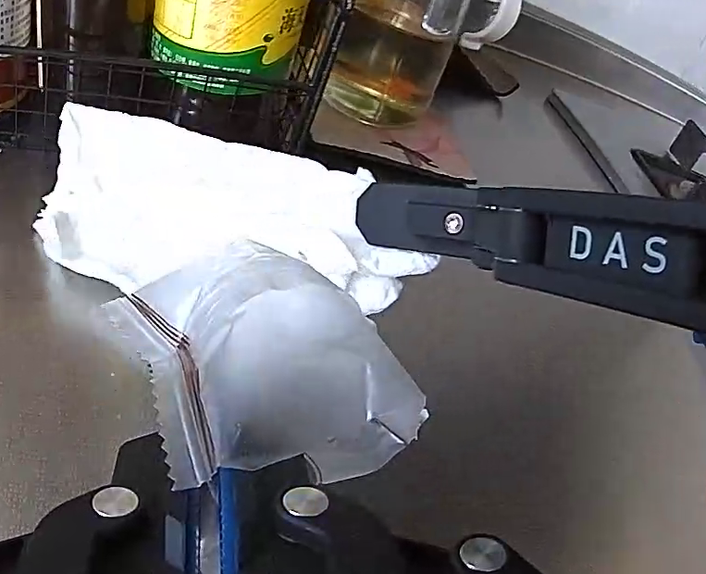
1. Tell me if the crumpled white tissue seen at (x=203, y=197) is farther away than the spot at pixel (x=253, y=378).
Yes
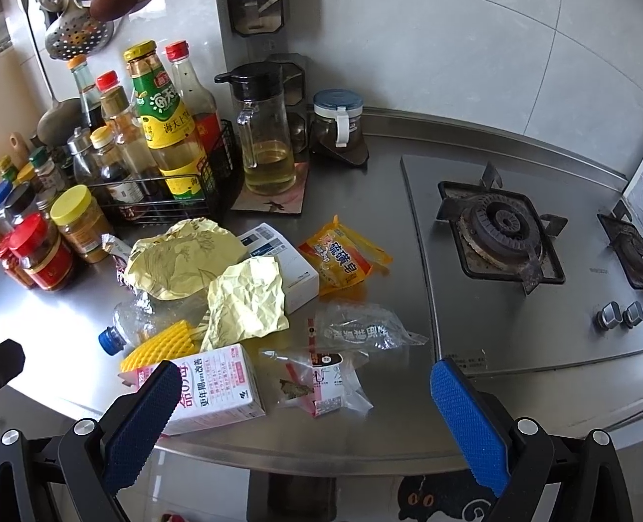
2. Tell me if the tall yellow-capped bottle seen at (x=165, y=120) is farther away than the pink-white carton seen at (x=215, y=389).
Yes
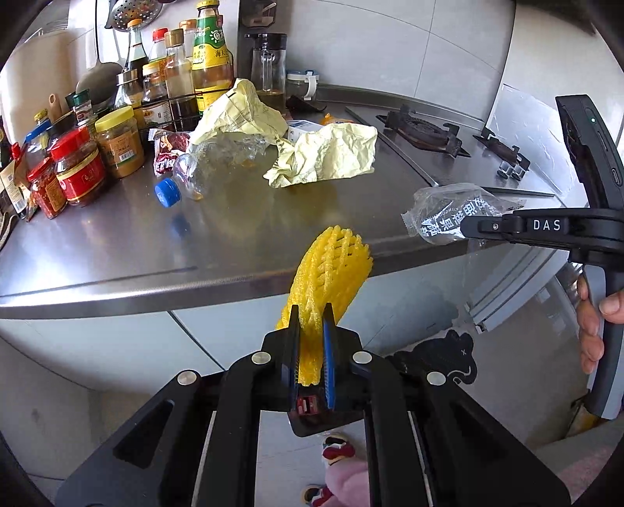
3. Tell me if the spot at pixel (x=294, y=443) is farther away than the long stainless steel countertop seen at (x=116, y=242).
Yes
